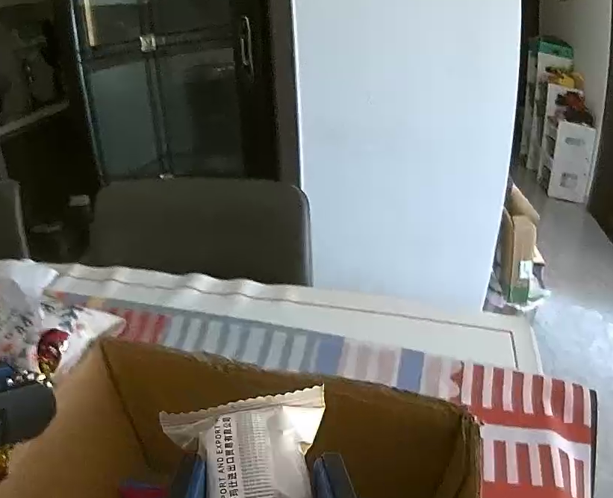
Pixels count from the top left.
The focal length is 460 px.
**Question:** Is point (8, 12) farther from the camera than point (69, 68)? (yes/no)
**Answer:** Yes.

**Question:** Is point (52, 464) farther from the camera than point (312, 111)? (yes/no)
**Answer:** No.

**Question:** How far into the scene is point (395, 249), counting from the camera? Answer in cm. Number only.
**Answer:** 140

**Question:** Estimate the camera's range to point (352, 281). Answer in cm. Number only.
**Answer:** 149

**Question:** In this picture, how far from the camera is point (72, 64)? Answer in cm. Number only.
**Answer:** 143

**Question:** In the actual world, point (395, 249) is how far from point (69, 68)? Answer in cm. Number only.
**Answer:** 130

